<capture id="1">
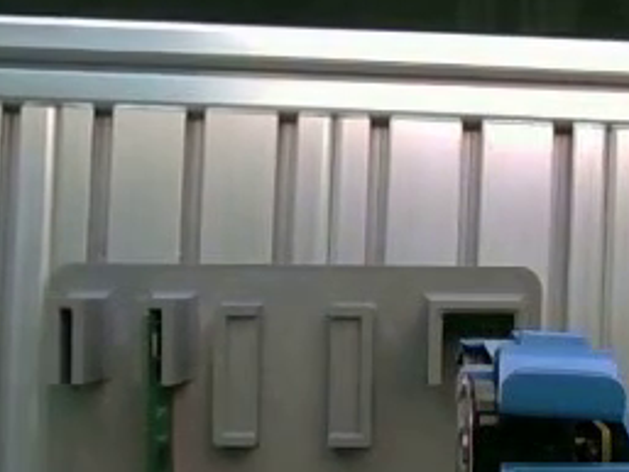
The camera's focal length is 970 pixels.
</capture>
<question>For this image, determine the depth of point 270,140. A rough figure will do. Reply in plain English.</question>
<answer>It's roughly 43 centimetres from the lens.</answer>
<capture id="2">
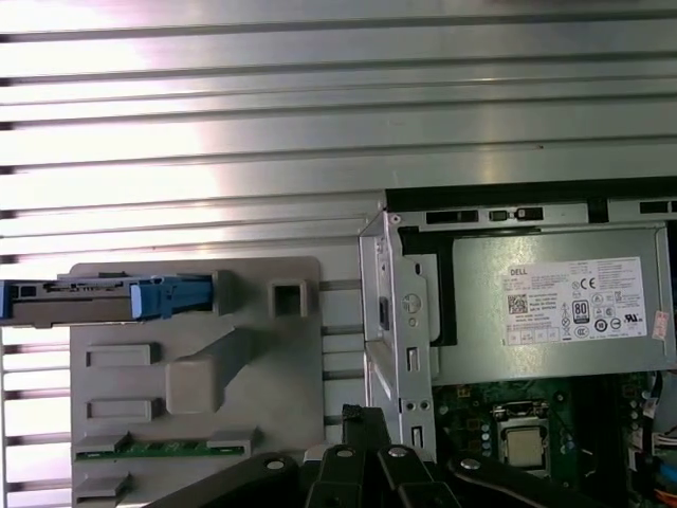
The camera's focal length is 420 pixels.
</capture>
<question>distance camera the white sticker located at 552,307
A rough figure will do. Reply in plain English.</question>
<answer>Around 22 centimetres.</answer>
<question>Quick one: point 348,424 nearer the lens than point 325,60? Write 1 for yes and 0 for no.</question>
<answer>1</answer>
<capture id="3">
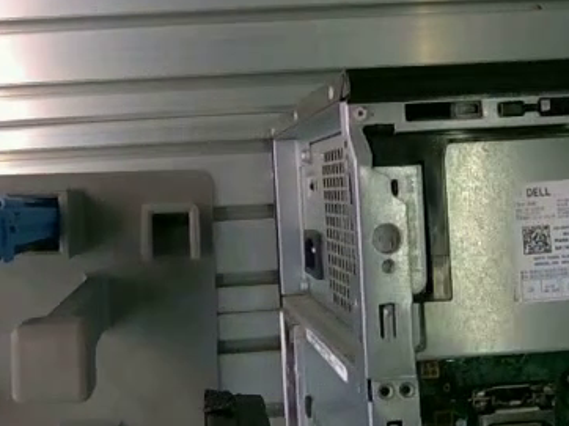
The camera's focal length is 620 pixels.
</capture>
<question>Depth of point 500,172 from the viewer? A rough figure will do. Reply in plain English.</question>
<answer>It's 23 centimetres away.</answer>
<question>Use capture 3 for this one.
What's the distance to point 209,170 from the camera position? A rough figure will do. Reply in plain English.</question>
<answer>Depth: 37 centimetres.</answer>
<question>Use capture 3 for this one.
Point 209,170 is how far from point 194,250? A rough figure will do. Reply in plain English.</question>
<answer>About 6 centimetres.</answer>
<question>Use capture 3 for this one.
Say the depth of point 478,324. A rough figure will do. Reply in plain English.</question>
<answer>It's roughly 23 centimetres from the lens.</answer>
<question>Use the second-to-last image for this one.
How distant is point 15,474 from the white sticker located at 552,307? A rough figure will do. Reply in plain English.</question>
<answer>Roughly 45 centimetres in a straight line.</answer>
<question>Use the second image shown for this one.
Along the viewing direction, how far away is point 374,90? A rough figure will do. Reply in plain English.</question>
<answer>Point 374,90 sits about 38 centimetres away.</answer>
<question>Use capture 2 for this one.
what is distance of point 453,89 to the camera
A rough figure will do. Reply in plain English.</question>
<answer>Somewhere near 38 centimetres.</answer>
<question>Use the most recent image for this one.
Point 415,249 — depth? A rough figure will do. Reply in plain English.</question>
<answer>Depth: 21 centimetres.</answer>
